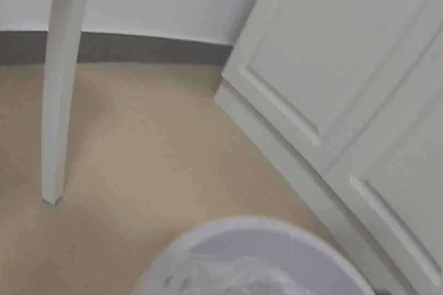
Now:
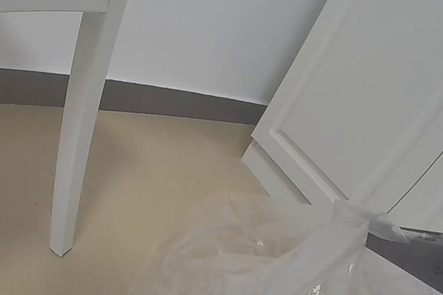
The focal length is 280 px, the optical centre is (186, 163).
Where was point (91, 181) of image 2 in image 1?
[71, 132]
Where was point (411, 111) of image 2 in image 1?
[374, 42]
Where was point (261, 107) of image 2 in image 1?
[228, 48]
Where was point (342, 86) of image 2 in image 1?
[307, 21]
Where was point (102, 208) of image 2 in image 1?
[85, 155]
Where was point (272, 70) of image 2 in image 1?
[238, 11]
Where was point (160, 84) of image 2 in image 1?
[128, 31]
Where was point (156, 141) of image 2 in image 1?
[129, 88]
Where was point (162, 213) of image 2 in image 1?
[144, 154]
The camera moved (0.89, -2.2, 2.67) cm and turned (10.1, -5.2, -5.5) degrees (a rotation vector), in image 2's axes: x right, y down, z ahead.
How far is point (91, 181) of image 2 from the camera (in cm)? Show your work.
In image 1: (71, 132)
Lens distortion: too large to triangulate
Depth ~ 53.9 cm
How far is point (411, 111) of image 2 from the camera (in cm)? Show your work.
In image 1: (374, 42)
Lens distortion: too large to triangulate
Depth ~ 42.5 cm
